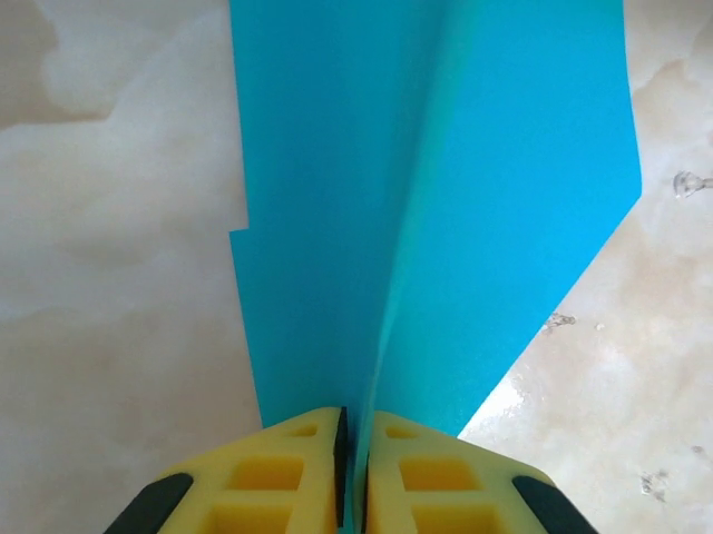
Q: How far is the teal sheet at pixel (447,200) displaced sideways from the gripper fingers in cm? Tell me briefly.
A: 2.1 centimetres to the right, roughly.
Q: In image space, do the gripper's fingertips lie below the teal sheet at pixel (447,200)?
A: Yes.
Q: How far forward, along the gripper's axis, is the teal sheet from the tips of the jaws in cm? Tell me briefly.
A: Something like 2.5 centimetres.
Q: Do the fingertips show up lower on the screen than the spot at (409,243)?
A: Yes.
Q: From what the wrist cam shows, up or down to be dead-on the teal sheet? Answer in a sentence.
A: The answer is up.
